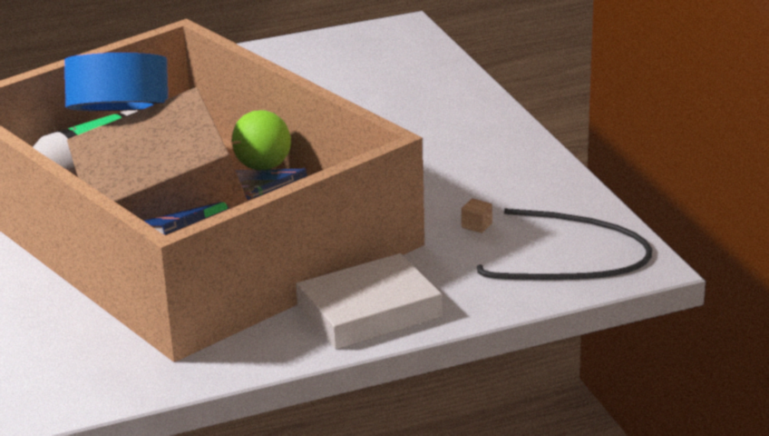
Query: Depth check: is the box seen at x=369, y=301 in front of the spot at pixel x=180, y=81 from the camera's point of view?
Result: Yes.
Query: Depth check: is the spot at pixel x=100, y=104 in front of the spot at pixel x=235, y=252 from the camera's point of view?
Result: No.
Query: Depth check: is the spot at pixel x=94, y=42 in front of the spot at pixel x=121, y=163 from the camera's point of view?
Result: No.
